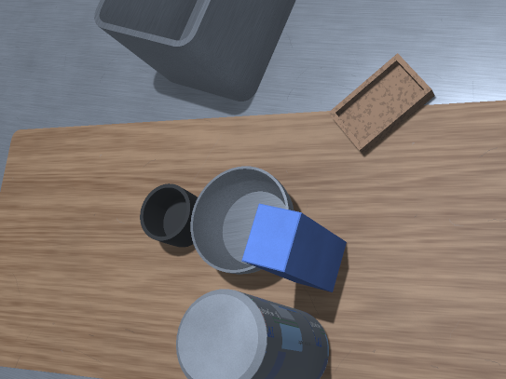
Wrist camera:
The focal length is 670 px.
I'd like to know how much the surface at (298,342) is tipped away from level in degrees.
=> 90
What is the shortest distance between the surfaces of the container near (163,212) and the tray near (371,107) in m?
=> 0.137
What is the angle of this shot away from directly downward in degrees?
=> 31
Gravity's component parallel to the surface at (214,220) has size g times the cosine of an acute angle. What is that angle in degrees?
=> 28
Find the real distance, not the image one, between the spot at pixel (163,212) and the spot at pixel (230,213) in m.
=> 0.068
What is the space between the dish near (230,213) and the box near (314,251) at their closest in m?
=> 0.004
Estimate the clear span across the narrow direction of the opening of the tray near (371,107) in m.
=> 0.037
